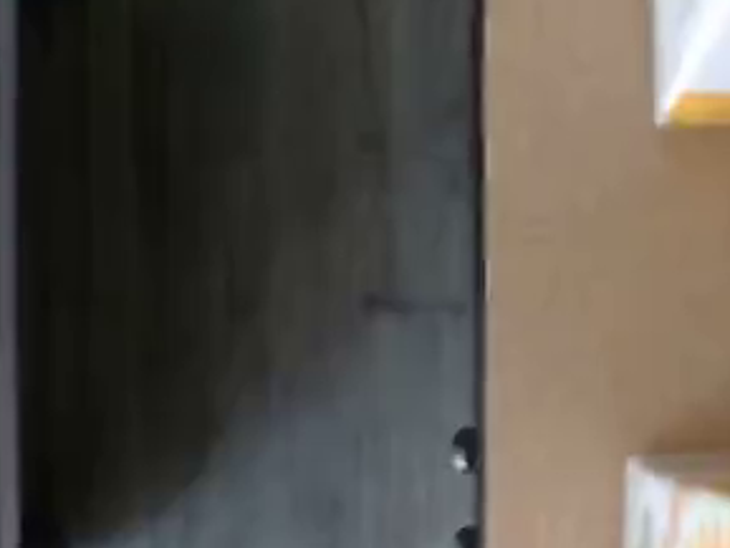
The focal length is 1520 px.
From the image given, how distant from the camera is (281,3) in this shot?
1.011 metres

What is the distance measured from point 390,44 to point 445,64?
3.8 centimetres

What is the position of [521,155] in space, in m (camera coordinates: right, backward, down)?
(0.027, -0.261, -0.020)

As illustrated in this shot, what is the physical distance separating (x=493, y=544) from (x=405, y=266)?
2.407 feet

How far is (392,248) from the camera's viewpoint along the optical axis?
0.989 metres

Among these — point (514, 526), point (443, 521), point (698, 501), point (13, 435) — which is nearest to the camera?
point (698, 501)

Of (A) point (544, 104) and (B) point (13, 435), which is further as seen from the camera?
(B) point (13, 435)

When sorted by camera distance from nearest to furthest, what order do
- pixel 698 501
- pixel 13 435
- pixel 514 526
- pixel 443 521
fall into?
1. pixel 698 501
2. pixel 514 526
3. pixel 13 435
4. pixel 443 521

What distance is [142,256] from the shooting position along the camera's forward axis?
1001mm

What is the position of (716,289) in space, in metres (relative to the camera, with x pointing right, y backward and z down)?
(0.060, -0.256, 0.002)

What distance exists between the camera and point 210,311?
0.993 meters

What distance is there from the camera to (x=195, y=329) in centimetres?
99.3

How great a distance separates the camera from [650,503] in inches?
7.68

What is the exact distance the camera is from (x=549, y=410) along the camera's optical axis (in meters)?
0.256

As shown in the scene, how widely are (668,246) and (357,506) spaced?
2.406 ft

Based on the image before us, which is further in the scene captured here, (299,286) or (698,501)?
(299,286)

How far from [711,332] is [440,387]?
2.374ft

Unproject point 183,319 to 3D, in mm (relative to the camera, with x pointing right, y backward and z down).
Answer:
(-117, -994, 30)

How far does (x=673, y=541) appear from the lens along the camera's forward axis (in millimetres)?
166

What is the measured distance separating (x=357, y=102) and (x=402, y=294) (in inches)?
5.06

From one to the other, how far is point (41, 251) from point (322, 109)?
201 mm

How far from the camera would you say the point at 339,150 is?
0.998 meters

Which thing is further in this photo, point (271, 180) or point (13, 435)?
point (271, 180)
